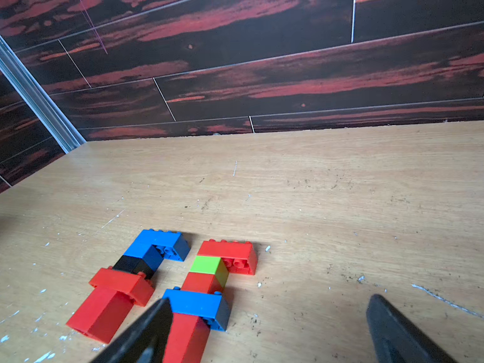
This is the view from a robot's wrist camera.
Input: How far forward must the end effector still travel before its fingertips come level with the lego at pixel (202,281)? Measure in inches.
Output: ~3.5 inches
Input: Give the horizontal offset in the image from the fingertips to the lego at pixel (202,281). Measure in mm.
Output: left 65 millimeters
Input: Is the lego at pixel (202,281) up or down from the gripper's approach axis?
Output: down
